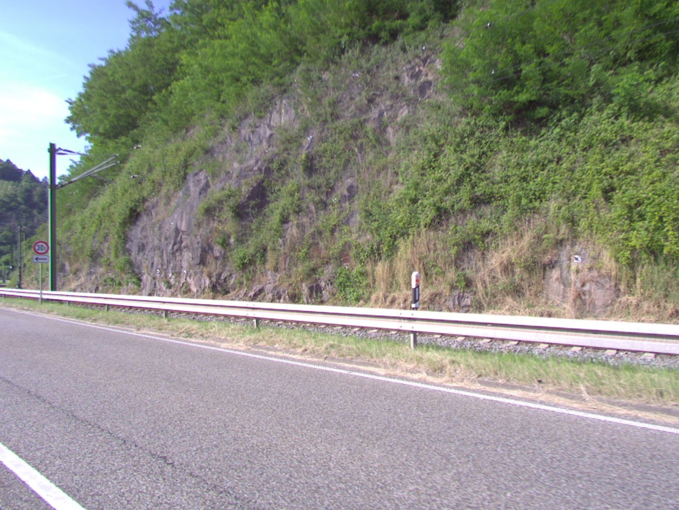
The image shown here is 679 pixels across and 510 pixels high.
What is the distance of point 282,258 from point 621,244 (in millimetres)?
13608

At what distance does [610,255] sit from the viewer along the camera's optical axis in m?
12.8

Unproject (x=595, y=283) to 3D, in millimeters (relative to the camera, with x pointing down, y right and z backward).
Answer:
(766, 7144, -12987)

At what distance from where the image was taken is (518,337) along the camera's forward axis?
6.08 m

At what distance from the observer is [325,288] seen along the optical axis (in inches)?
785

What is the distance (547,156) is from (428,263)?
5.09m

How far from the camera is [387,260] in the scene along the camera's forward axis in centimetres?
1814

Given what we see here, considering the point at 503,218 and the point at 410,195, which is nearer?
the point at 503,218

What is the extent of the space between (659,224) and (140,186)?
32432 mm

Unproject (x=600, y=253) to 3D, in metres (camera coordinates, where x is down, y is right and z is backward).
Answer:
(-0.04, 7.29, -13.02)

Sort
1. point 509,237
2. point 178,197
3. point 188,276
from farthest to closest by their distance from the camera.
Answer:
point 178,197
point 188,276
point 509,237

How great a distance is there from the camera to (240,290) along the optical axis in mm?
23498

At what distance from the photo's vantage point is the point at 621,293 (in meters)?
12.5

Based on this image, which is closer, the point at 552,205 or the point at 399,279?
the point at 552,205

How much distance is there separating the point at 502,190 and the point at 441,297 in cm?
400

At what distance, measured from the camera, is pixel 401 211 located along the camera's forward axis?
17691 mm

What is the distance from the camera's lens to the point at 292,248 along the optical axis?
70.1 ft

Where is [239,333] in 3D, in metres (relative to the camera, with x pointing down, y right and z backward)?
(1.55, -2.03, -9.63)

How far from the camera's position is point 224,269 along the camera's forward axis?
2460cm

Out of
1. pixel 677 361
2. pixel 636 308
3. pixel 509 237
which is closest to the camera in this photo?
pixel 677 361

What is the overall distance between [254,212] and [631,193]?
16427mm

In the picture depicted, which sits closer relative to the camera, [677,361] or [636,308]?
[677,361]

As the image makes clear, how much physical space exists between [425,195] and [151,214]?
70.1 ft
